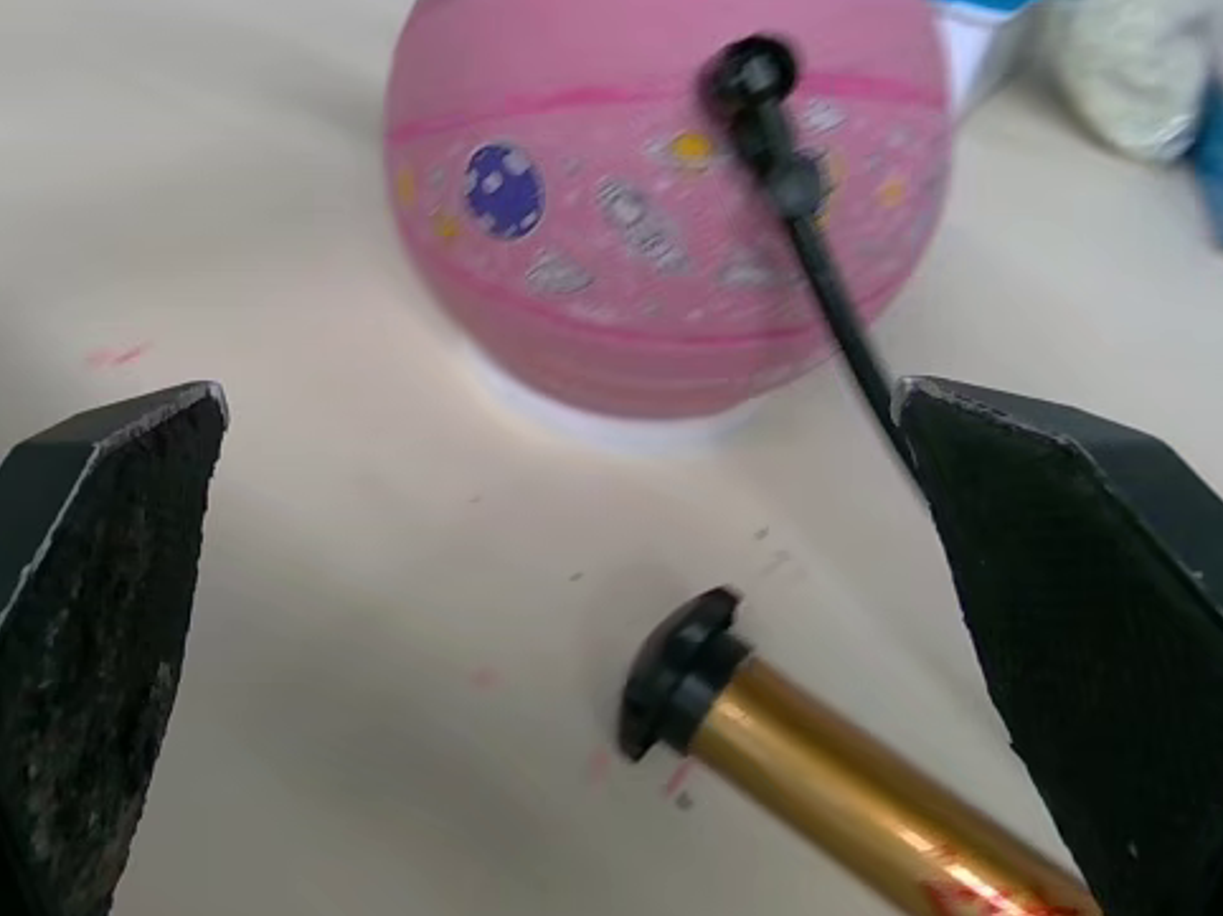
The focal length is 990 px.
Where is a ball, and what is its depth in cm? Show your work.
Position in the image: (579, 216)
Edges: (386, 134), (947, 134)
Span in pixels = 947 - 386 = 561 px
Real span: about 15.1 cm
Depth = focal length * real span / span in pixels = 990 * 15.1 / 561 = 26.6 cm
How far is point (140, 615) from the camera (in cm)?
7.8
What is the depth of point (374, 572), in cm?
27.6
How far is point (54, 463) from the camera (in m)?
0.07
